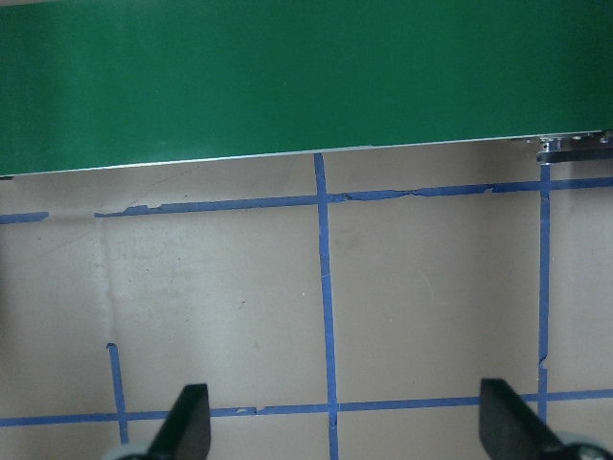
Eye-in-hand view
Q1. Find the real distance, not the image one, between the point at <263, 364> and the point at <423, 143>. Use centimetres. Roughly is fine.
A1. 30cm

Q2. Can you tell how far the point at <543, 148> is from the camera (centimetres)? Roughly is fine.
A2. 43cm

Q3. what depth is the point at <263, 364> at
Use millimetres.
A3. 510mm

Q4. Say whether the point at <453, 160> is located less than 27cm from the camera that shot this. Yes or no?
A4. no

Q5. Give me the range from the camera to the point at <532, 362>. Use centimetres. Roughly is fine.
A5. 50cm

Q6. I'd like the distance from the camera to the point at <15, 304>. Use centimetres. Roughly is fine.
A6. 51cm

